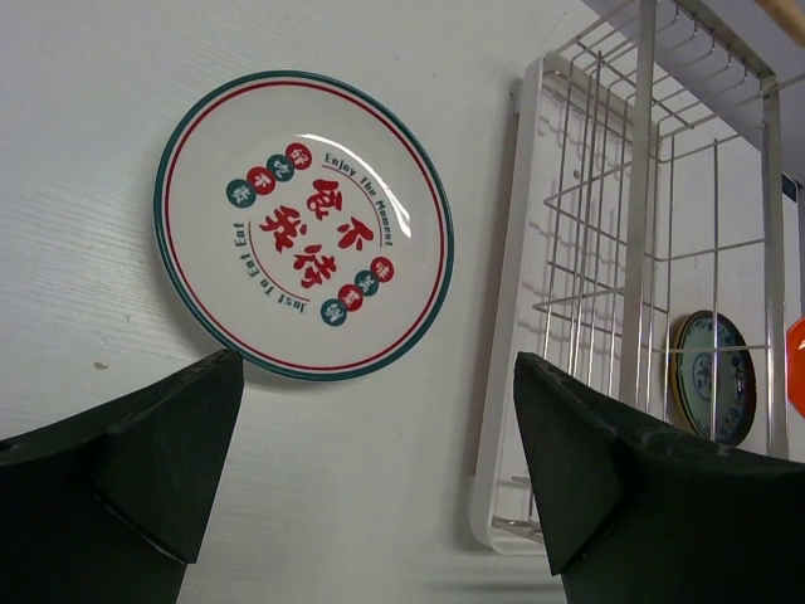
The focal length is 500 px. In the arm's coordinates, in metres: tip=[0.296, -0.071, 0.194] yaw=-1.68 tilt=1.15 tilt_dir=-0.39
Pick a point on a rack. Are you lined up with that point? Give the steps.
Rack: pixel (638, 232)
Where the gripper would land if it went straight down: (228, 381)
Offset right in the image ≈ 0.204 m
Offset up in the image ≈ 0.092 m
Image right, in the arm's axes = (cos(yaw), sin(yaw)) = (cos(-1.68), sin(-1.68)) = (-0.109, -0.994)
Image up, in the arm's axes = (-sin(yaw), cos(yaw)) = (0.994, -0.109)
Move = offset right × image right + offset up × image up = 0.204 × (-0.109, -0.994) + 0.092 × (0.994, -0.109) = (0.069, -0.213) m
New position = tip + move = (0.296, -0.071) + (0.069, -0.213) = (0.365, -0.284) m
Distance to move = √(0.069² + (-0.213)²) = 0.224 m
Lined up (within 0.02 m)? 0.224 ≥ 0.02, so no
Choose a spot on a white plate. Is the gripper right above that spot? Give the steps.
White plate: pixel (303, 213)
Where the gripper would land if it went straight down: (228, 381)
Offset right in the image ≈ 0.036 m
Offset up in the image ≈ 0.111 m
Image right, in the arm's axes = (cos(yaw), sin(yaw)) = (cos(-1.68), sin(-1.68)) = (-0.109, -0.994)
Image up, in the arm's axes = (-sin(yaw), cos(yaw)) = (0.994, -0.109)
Move = offset right × image right + offset up × image up = 0.036 × (-0.109, -0.994) + 0.111 × (0.994, -0.109) = (0.106, -0.048) m
New position = tip + move = (0.296, -0.071) + (0.106, -0.048) = (0.402, -0.119) m
Distance to move = √(0.106² + (-0.048)²) = 0.116 m
Lined up (within 0.02 m)? 0.116 ≥ 0.02, so no
